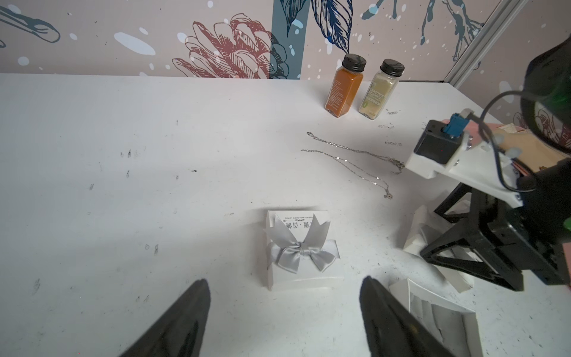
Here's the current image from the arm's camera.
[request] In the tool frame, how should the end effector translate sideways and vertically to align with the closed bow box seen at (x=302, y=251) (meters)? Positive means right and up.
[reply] [0.018, -0.069]
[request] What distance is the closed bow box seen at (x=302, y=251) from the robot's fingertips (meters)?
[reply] 0.112
